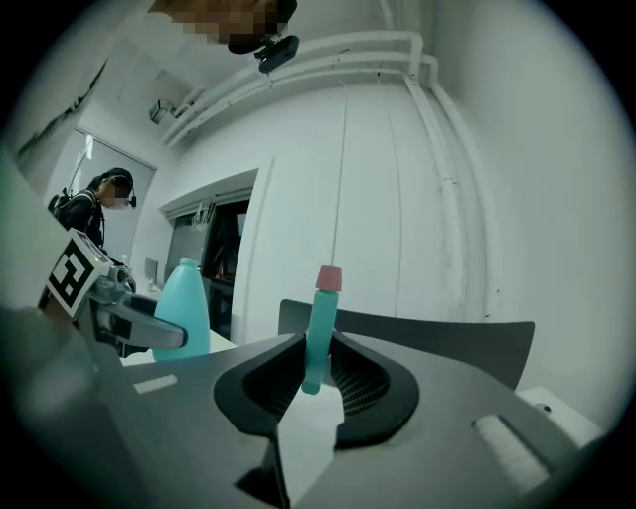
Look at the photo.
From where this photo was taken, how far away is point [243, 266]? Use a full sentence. The estimated depth of point [243, 266] from the camera is 31.7 inches.
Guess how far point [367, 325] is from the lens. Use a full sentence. The depth of point [367, 325] is 14.1 inches.
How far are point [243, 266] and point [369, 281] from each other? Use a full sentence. The distance from point [243, 266] to point [369, 281] is 26.5 inches.
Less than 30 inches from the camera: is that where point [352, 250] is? yes
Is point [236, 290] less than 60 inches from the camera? yes
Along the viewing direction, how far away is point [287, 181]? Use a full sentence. The distance from the camera to point [287, 181] comes out to 32.8 inches.
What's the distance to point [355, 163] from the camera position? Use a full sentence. The distance between the lens and point [355, 163] is 28.3 inches.
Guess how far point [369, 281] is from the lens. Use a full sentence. The camera sees point [369, 281] at a depth of 24.3 inches.
